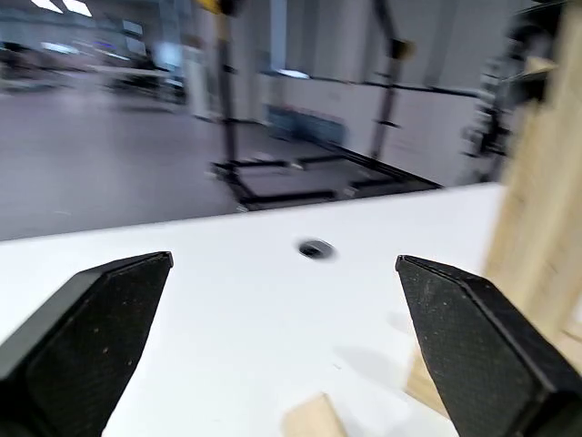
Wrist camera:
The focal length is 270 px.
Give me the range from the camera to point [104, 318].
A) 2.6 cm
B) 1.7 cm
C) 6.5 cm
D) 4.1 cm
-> C
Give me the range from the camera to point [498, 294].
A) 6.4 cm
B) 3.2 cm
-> A
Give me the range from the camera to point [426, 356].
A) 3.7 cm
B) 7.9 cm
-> B
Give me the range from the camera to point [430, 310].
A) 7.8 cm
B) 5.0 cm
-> A
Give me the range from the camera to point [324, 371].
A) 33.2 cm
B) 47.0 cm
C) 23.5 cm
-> C
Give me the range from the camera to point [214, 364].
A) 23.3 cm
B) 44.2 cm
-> A
